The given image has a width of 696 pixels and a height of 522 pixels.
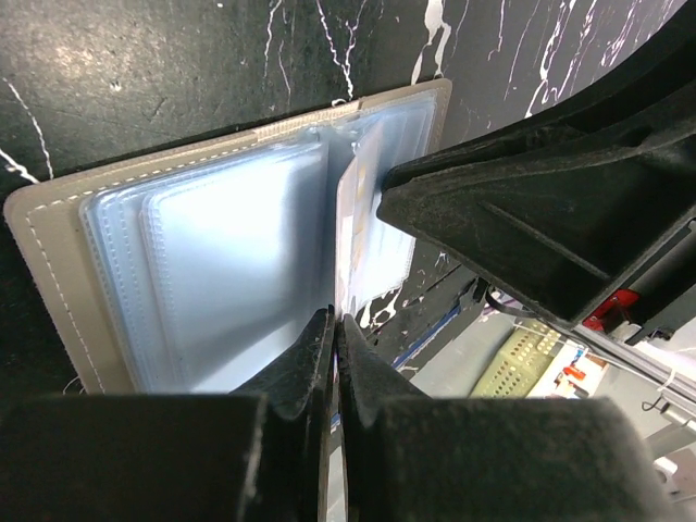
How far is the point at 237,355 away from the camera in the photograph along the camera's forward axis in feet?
0.478

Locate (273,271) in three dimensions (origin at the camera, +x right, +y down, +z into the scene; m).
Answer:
(-0.022, 0.002, 0.139)

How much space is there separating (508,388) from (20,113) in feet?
2.765

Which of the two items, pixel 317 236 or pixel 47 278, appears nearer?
pixel 47 278

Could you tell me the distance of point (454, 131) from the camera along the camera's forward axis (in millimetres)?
206

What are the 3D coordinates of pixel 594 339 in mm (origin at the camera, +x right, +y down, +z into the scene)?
(435, 130, 724)

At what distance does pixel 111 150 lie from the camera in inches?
3.54

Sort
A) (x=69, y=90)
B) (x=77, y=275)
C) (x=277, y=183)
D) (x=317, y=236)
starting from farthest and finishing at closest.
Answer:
(x=317, y=236)
(x=277, y=183)
(x=77, y=275)
(x=69, y=90)

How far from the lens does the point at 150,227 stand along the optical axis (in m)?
0.096

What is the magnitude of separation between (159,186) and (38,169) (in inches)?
0.93

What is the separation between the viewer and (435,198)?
0.147 m

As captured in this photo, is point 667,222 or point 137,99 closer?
point 137,99

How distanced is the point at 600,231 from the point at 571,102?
4.7 cm

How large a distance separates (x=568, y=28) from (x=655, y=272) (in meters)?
0.184

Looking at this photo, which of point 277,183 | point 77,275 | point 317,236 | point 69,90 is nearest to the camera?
point 69,90

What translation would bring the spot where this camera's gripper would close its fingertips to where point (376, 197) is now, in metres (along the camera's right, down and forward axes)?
(0.016, -0.045, 0.019)

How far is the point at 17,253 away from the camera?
3.40 inches

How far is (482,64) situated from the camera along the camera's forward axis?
193mm

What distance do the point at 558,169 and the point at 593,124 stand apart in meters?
0.033

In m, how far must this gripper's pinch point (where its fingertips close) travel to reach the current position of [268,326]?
0.024

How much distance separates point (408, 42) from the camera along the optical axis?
14.6 cm

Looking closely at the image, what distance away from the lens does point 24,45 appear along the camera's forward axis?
0.070m

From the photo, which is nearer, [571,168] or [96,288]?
[96,288]

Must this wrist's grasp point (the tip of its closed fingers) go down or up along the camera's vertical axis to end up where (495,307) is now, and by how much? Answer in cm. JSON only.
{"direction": "down", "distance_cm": 3.0}

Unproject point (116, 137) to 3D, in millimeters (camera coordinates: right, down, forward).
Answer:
(-47, -27, 89)

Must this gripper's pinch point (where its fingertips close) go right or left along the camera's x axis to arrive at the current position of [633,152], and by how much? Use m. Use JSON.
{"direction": "right", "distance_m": 0.082}

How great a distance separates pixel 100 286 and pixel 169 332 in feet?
0.072
